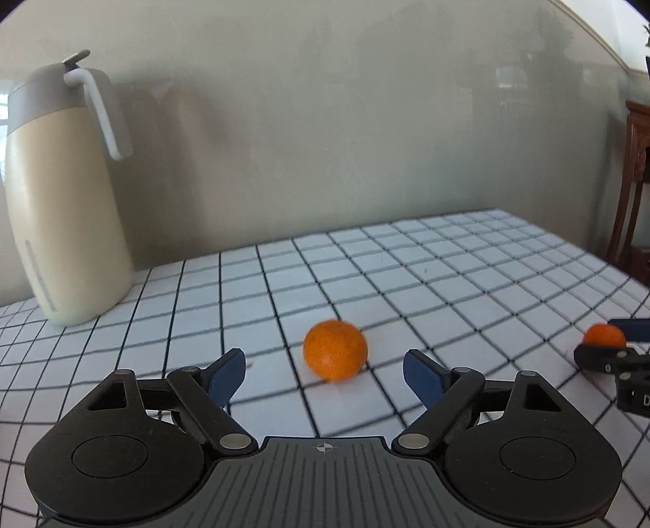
1. For the point at (105,244) and the point at (503,233), which is farther from the camera?
the point at (503,233)
2. Can you see whether the point at (126,326) or the point at (387,436) is farther from the camera?
the point at (126,326)
3. Is distance camera to the point at (328,165) smaller than 790mm?
yes
4. Can you measure the point at (105,244) to the point at (126,326)? Roughly is fine.
approx. 93mm
